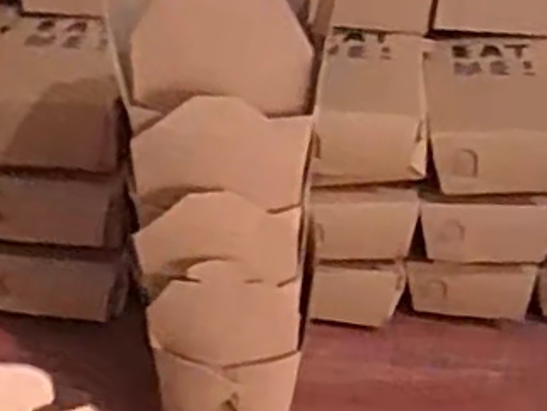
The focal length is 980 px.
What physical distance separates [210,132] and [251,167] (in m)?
0.025

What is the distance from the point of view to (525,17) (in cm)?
68.3

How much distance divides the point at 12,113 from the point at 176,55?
186 millimetres

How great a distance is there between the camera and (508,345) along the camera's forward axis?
0.663 meters

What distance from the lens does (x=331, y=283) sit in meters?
0.652

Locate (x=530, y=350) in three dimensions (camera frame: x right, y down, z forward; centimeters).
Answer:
(17.7, 9.9, 65.9)

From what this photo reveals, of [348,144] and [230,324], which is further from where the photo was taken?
[348,144]

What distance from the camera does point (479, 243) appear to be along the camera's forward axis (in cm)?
63.3

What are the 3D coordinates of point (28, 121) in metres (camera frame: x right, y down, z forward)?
(-0.142, -0.048, 0.590)

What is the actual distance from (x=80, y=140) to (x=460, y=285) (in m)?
0.264

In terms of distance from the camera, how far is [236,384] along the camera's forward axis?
1.748 ft

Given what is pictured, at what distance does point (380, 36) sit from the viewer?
0.683 meters

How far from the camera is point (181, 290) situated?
0.492m

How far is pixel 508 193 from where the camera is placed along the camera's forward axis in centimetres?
60.6

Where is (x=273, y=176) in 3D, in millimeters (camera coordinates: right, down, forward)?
(0, -13, 465)

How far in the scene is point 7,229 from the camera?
0.631m

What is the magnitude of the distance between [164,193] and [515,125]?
0.242 meters

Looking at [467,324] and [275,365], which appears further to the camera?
[467,324]

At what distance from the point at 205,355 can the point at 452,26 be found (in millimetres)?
307

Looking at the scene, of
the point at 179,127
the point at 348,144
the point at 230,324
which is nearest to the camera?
the point at 179,127

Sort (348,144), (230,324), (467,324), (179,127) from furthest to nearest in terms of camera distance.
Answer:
(467,324) > (348,144) > (230,324) > (179,127)

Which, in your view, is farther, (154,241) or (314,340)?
(314,340)

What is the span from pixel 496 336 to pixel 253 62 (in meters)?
0.321
